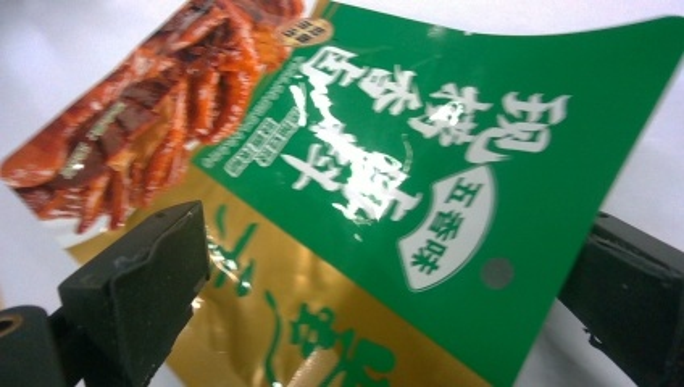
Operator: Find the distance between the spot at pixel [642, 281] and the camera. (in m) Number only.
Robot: 0.064
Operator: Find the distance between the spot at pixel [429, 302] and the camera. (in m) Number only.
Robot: 0.099
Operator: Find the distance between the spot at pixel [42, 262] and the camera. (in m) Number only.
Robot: 0.149
